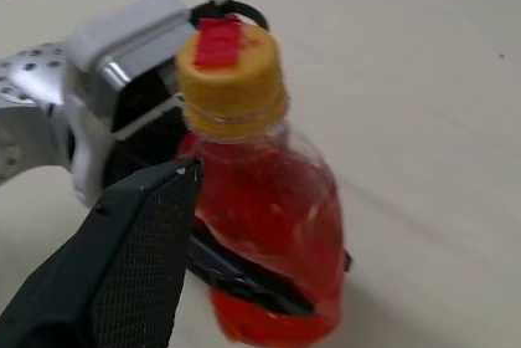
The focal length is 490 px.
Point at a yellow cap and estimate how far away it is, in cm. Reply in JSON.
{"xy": [237, 100], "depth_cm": 13.4}
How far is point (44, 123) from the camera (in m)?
0.24
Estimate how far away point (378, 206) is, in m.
0.35
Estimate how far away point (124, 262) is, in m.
0.07
